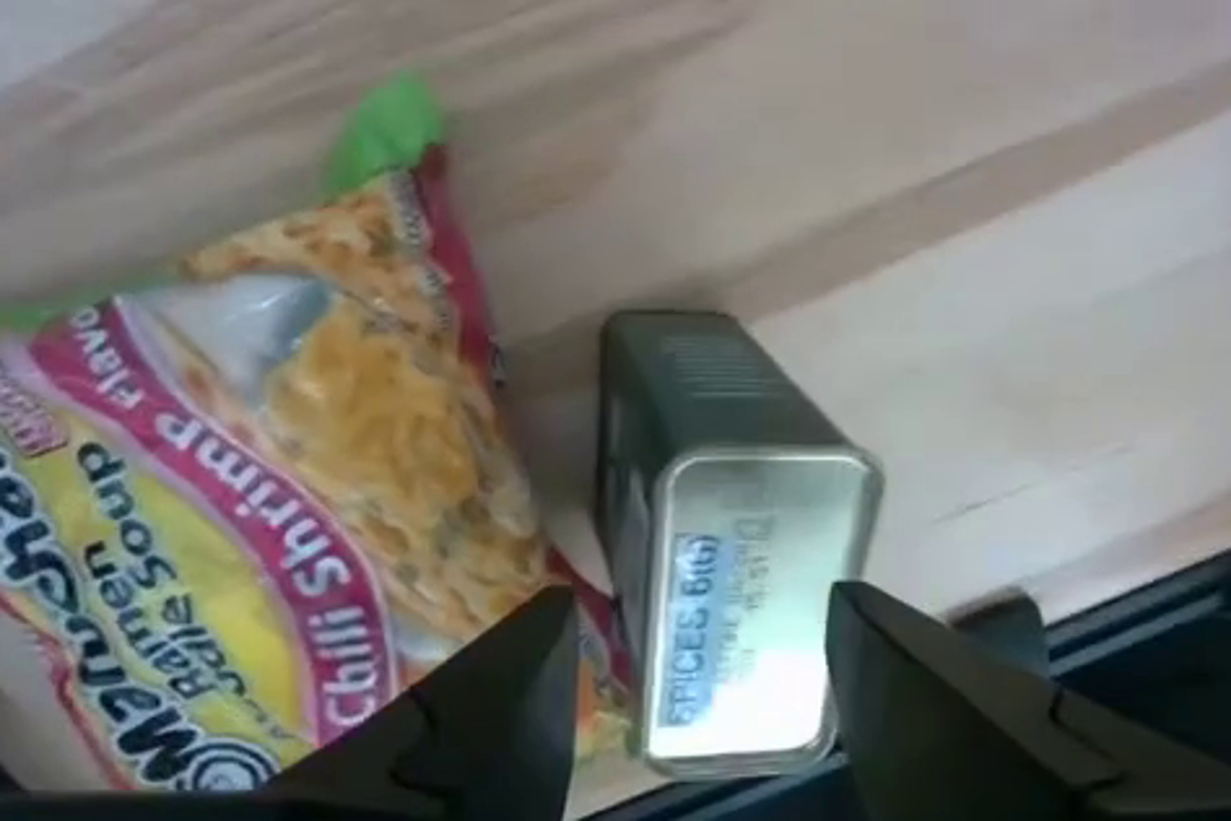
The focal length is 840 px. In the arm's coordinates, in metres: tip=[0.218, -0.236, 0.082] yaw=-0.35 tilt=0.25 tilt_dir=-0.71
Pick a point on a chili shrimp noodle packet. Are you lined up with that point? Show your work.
Chili shrimp noodle packet: pixel (193, 520)
Spot straight below the gripper: (681, 560)
Error right in the image: about -0.077 m
Error up in the image: about -0.005 m (measured parallel to the ground, though from here the point appears above the landing spot)
Image right, in the arm's axes = (cos(yaw), sin(yaw)) = (cos(-0.35), sin(-0.35)) = (0.939, -0.343)
Image up, in the arm's axes = (-sin(yaw), cos(yaw)) = (0.343, 0.939)
Move = error right * image right + error up * image up = -0.077 * (0.939, -0.343) + (-0.005) * (0.343, 0.939) = (-0.074, 0.022) m
Goal = tip + move = (0.218, -0.236) + (-0.074, 0.022) = (0.144, -0.214) m
Length of the move = sqrt((-0.074)^2 + 0.022^2) = 0.077 m
Lined up (within 0.02 m)? 0.077 >= 0.02, so no
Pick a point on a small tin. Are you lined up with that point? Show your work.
Small tin: pixel (718, 572)
Spot straight below the gripper: (681, 560)
Error right in the image: about 0.005 m
Error up in the image: about -0.002 m
Image right, in the arm's axes = (cos(yaw), sin(yaw)) = (cos(-0.35), sin(-0.35)) = (0.939, -0.343)
Image up, in the arm's axes = (-sin(yaw), cos(yaw)) = (0.343, 0.939)
Move = error right * image right + error up * image up = 0.005 * (0.939, -0.343) + (-0.002) * (0.343, 0.939) = (0.004, -0.004) m
Goal = tip + move = (0.218, -0.236) + (0.004, -0.004) = (0.222, -0.240) m
Length of the move = sqrt(0.004^2 + (-0.004)^2) = 0.006 m
Lined up (within 0.02 m)? 0.006 < 0.02, so yes
